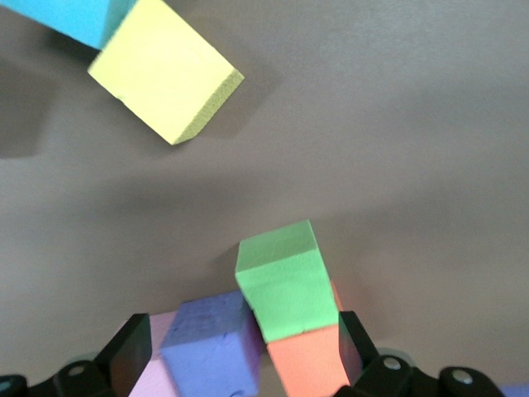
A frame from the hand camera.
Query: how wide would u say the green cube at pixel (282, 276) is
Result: I'd say 57 mm.
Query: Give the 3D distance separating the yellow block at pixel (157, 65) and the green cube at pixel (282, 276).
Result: About 149 mm apart.
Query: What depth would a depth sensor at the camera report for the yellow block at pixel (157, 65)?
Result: It's 180 mm away.
